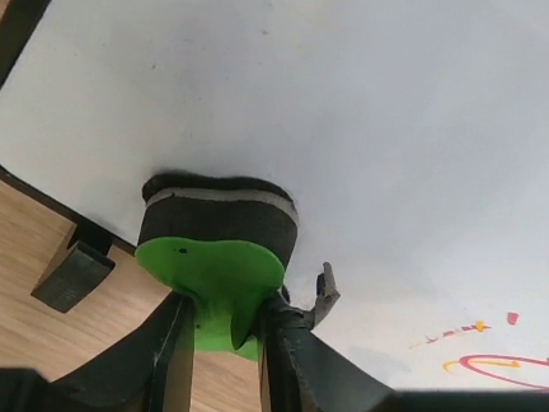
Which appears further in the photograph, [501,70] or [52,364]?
[52,364]

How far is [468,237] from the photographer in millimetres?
128

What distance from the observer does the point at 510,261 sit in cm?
13.6

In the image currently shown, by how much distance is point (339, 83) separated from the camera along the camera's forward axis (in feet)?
0.32

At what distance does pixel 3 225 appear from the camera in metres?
0.16

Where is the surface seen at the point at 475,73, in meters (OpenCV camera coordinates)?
(0.036, -0.023, 0.093)

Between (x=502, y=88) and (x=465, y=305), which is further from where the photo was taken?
(x=465, y=305)

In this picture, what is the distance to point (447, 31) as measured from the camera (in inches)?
3.42

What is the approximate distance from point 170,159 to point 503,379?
15.0 cm

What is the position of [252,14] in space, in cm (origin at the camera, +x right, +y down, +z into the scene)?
(-0.4, -3.2, 8.7)

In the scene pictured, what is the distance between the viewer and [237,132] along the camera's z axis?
11.0 centimetres

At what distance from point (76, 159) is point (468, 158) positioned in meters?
0.09

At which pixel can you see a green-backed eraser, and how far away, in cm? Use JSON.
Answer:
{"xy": [215, 258], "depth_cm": 11.5}

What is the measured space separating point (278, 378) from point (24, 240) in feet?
0.37

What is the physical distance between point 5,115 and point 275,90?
0.227ft

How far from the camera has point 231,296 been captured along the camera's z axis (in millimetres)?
125

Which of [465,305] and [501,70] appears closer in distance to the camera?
[501,70]

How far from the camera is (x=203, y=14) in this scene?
88 millimetres
